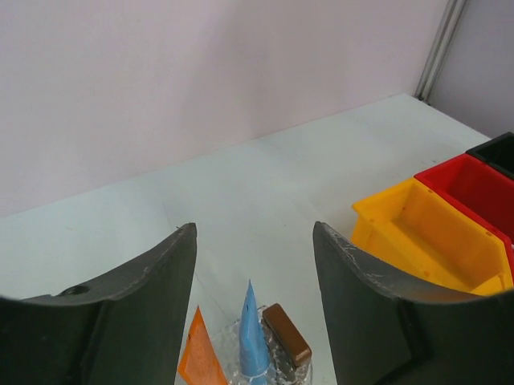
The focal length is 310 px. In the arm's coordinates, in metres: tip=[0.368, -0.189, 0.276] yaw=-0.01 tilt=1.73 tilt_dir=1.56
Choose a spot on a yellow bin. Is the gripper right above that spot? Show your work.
Yellow bin: at (407, 226)
Where the gripper would land: (260, 359)
Offset right in the image ≈ 0.228 m
Offset up in the image ≈ 0.231 m
Image right, in the arm's axes = (cos(yaw), sin(yaw)) = (cos(-0.01), sin(-0.01)) = (1.000, -0.010)
Image up, in the arm's axes = (-sin(yaw), cos(yaw)) = (0.010, 1.000)
Move = offset right × image right + offset up × image up = 0.228 × (1.000, -0.010) + 0.231 × (0.010, 1.000) = (0.230, 0.229) m
New position = tip + move = (0.368, -0.189) + (0.230, 0.229) = (0.598, 0.040) m
Length of the move = √(0.230² + 0.229²) = 0.325 m
Lined up (within 0.02 m)? 0.325 ≥ 0.02, so no
